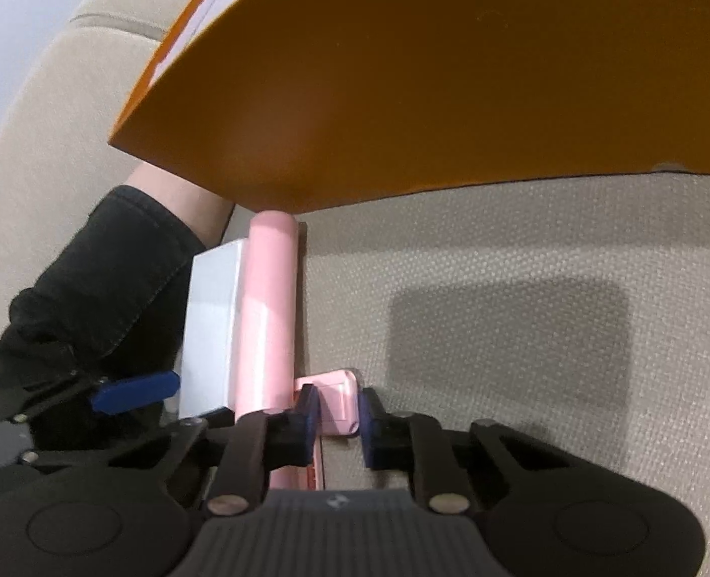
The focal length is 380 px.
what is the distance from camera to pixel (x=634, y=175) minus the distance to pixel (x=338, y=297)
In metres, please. Around -0.072 m.
